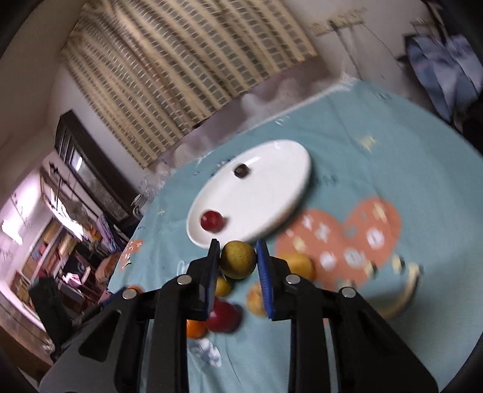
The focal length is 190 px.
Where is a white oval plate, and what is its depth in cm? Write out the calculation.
Pixel: (254, 203)
Endpoints: (190, 239), (308, 153)
Span in the image = sqrt((308 - 190)^2 + (239 - 153)^2) = 146 px
True span: about 23.8 cm
Depth = focal length * true span / span in the image = 190 * 23.8 / 146 = 31.0 cm
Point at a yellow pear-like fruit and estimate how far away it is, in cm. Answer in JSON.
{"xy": [301, 265], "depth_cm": 16.4}
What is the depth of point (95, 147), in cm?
131.0
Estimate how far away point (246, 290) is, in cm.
20.7
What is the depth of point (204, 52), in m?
0.794
